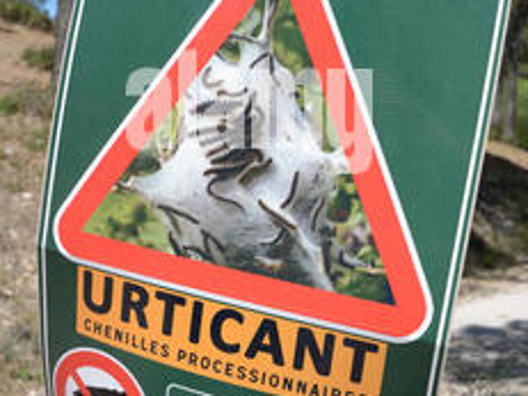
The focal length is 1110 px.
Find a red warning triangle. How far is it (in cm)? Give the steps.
Position in the image: (344, 122)
Edge pixels: (211, 8), (325, 323)
Span in pixels = sqrt((325 - 211)**2 + (323 - 8)**2) = 335 px
Real span ~ 19.8 cm
Depth = focal length * real span / span in pixels = 1110 * 19.8 / 335 = 65.6 cm
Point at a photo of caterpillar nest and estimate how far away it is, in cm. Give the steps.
Position in the image: (252, 170)
Edge pixels: (213, 58), (296, 282)
Span in pixels = sqrt((296 - 213)**2 + (282 - 58)**2) = 239 px
Real span ~ 14.1 cm
Depth = focal length * real span / span in pixels = 1110 * 14.1 / 239 = 65.5 cm
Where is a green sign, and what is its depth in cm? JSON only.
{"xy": [264, 227], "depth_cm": 65.3}
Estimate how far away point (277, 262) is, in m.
0.65
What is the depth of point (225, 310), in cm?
65.6
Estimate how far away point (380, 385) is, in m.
0.64
